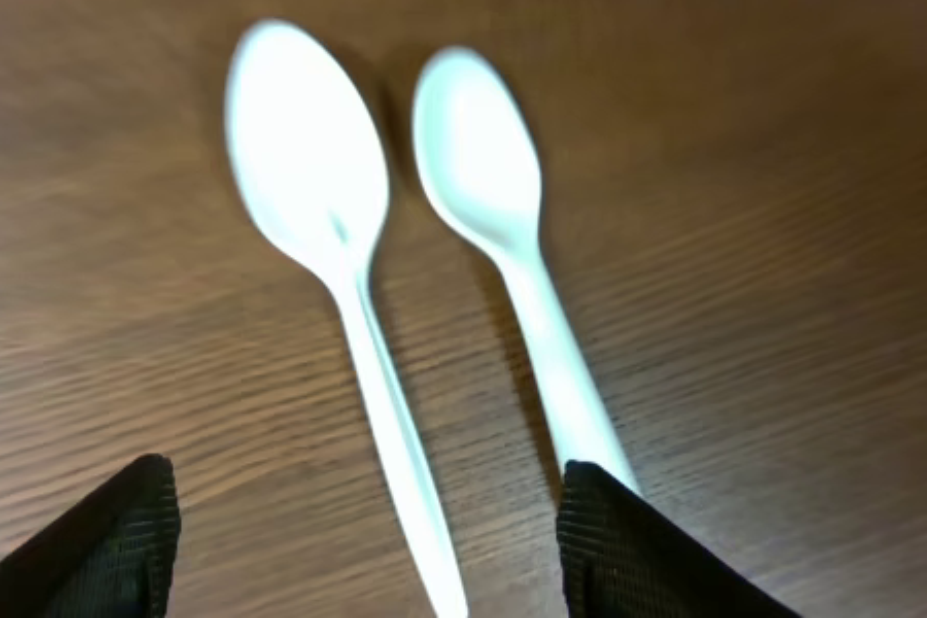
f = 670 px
Tell me the gap between the fingertips and the spoon at 301,134.
About 9.7 centimetres from the spoon at 301,134.
